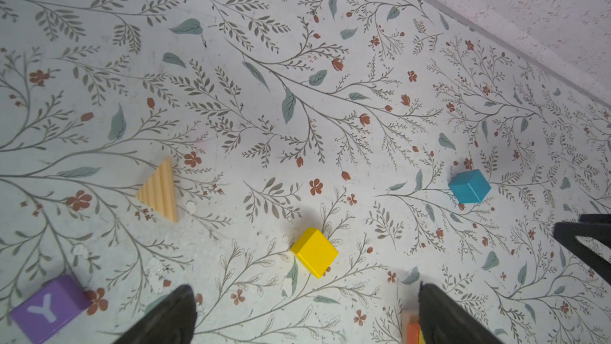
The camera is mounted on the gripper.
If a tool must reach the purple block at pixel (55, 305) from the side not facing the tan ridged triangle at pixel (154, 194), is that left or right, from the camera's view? left
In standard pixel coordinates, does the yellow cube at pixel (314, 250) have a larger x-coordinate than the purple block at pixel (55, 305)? yes
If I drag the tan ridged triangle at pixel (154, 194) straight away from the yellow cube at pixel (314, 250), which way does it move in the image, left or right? left
